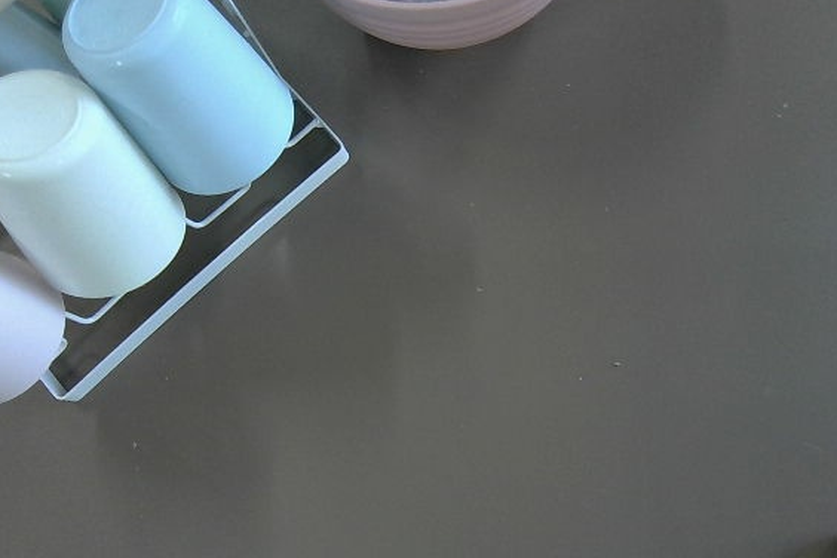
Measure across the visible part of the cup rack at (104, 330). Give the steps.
True size ≈ 23.1 cm
Edges: (42, 382), (322, 121)
Apparent size = √((322 - 42)² + (382 - 121)²) = 383 px
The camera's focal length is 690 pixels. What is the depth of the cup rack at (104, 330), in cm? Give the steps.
Depth = focal length · true size / apparent size = 690 · 23.1 / 383 = 41.6 cm
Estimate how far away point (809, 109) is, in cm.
40.7
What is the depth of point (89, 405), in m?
0.42
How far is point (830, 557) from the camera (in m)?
0.37
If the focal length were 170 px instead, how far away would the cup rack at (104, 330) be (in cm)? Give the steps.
Depth = focal length · true size / apparent size = 170 · 23.1 / 383 = 10.3 cm
